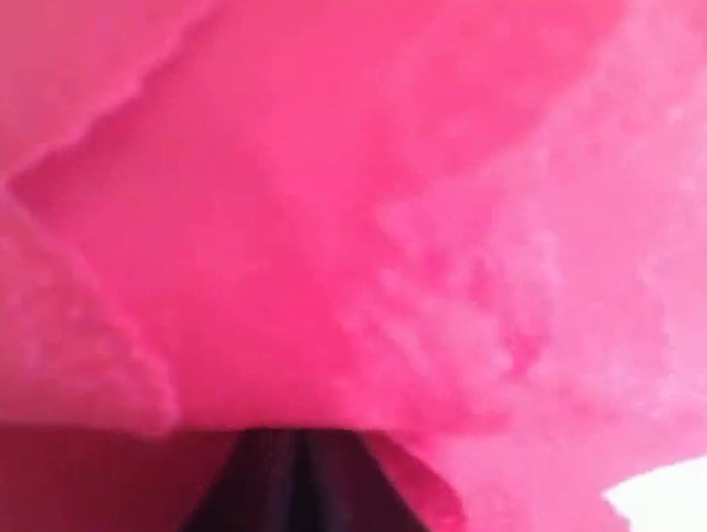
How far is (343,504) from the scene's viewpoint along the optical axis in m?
0.089

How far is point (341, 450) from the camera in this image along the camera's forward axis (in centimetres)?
10.1

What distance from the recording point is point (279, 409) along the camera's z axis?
112 mm

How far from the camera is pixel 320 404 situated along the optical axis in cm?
11.5
